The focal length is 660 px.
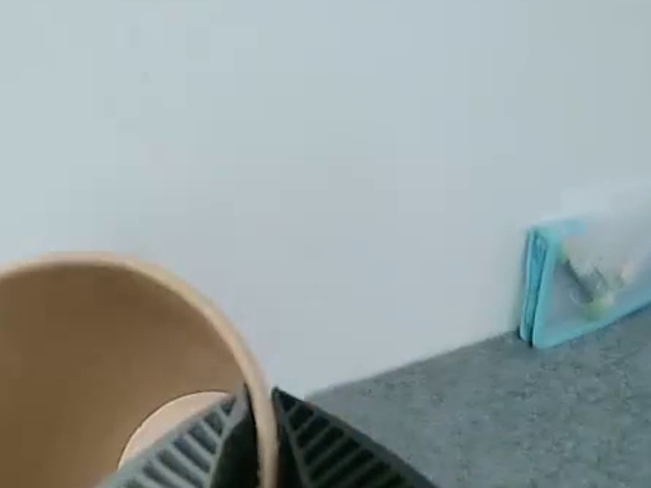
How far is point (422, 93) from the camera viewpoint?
0.466 meters

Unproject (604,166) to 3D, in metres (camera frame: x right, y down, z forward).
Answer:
(0.247, -0.068, 0.593)

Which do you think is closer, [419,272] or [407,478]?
[407,478]

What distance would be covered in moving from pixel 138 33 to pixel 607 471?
453 mm

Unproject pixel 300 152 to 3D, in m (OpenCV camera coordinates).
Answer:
(-0.017, -0.061, 0.443)

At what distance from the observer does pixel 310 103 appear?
429 millimetres

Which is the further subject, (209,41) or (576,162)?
(576,162)

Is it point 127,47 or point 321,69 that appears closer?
point 127,47

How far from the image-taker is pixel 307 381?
556mm

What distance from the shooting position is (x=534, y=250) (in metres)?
0.595

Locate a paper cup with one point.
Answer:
[36,418]

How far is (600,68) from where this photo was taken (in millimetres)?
533

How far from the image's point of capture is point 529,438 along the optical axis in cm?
53.0

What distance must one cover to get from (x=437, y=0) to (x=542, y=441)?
344 mm

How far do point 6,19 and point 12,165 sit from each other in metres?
0.074

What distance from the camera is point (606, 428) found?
1.789ft

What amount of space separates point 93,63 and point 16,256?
0.393 ft

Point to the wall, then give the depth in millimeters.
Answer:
[372, 124], 460 millimeters

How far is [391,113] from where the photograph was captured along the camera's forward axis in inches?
18.23
